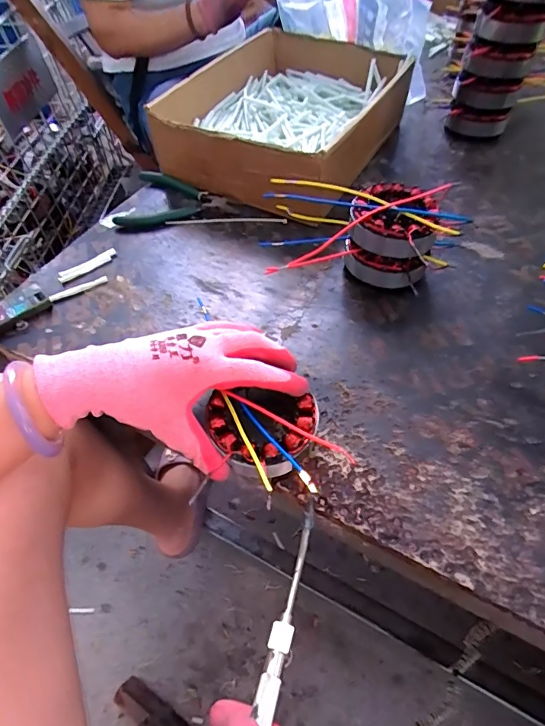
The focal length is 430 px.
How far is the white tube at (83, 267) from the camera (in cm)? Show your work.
Edges: (58, 280), (116, 253)
Physical span: about 7.3 cm
Span in the image = sqrt((116 - 58)^2 + (280 - 253)^2) = 64 px
Depth = focal length * physical span / span in the image = 430 * 7.3 / 64 = 49.0 cm
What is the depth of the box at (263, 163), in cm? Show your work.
Edges: (145, 110), (404, 110)
Physical span: about 37.1 cm
Span in the image = 404 - 145 = 259 px
Depth = focal length * physical span / span in the image = 430 * 37.1 / 259 = 61.6 cm
